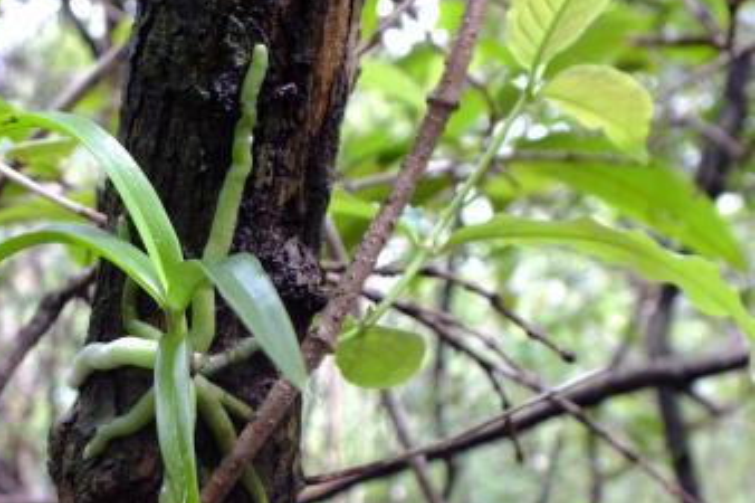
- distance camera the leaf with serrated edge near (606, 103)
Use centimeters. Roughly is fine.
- Depth: 48 centimeters.
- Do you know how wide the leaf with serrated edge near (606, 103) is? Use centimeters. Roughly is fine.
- Best guess: 2 centimeters.
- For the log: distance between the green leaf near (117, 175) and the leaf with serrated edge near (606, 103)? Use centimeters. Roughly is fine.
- About 20 centimeters.
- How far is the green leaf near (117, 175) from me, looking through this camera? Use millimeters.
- The green leaf near (117, 175) sits about 347 millimeters away.
